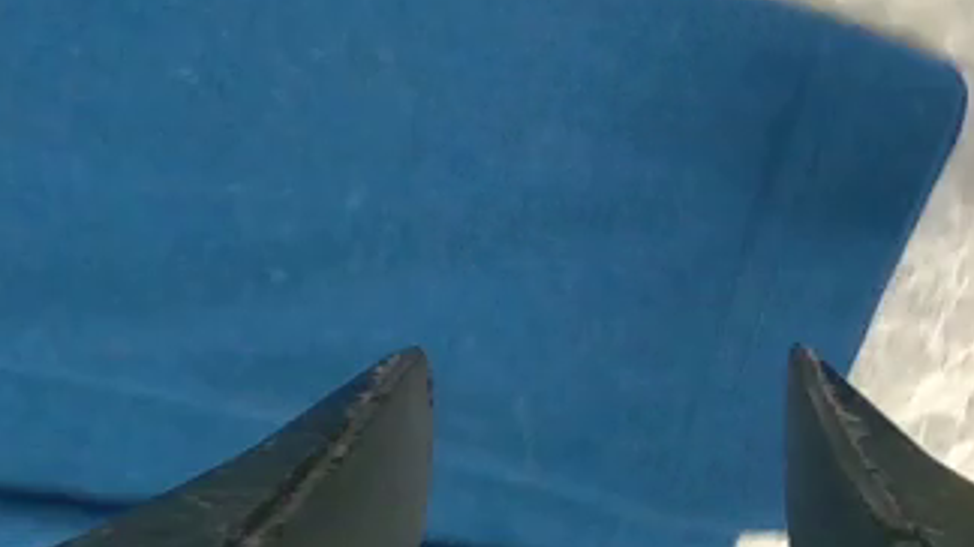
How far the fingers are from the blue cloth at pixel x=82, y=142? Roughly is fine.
11 cm
